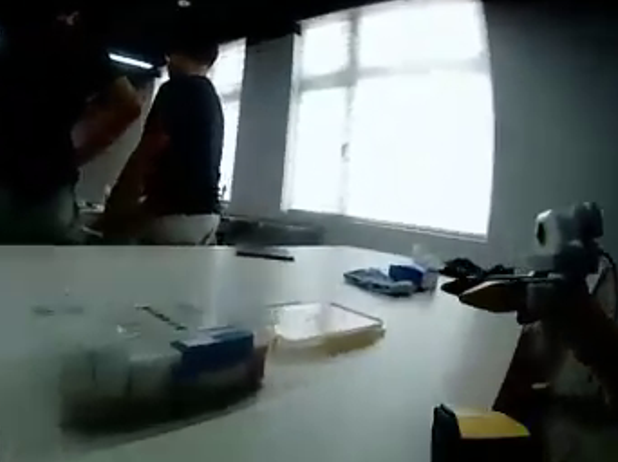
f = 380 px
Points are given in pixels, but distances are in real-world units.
How far would I have to move to get from point <481, 112> to point <441, 110> in a straight line? 0.31 metres
Depth to point <449, 8>, please. 2.45 metres
Quick one: depth of point <546, 154>? 2.09 metres
Which of point <210, 314> or point <449, 74> is the shorter distance from the camera? point <210, 314>
depth check: point <441, 110> beyond point <255, 213>? no
How far does point <481, 112> lie from the point of view of this shot? 2.38 metres
